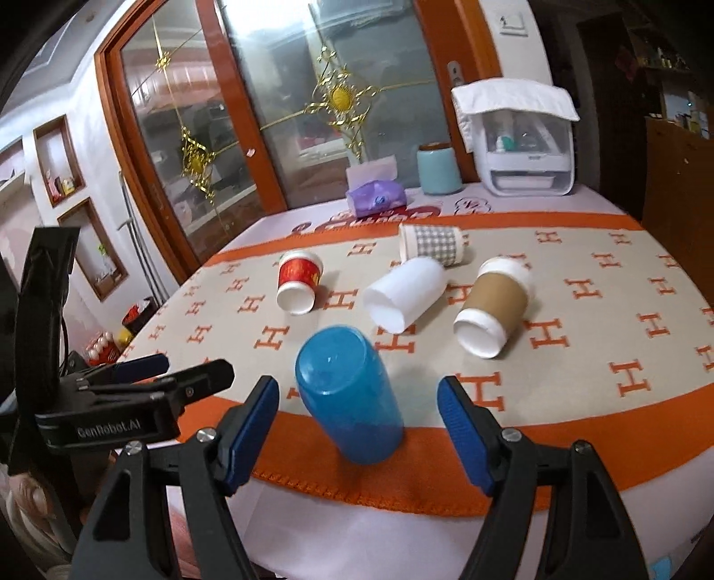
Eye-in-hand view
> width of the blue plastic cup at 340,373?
Something like 5.4 centimetres.
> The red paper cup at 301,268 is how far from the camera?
About 38.7 centimetres.
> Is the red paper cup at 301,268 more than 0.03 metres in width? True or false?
true
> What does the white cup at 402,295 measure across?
About 6.0 centimetres.
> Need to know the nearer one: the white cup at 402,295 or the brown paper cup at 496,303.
The brown paper cup sits closer.
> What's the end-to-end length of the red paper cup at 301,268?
Estimated 9.7 centimetres.
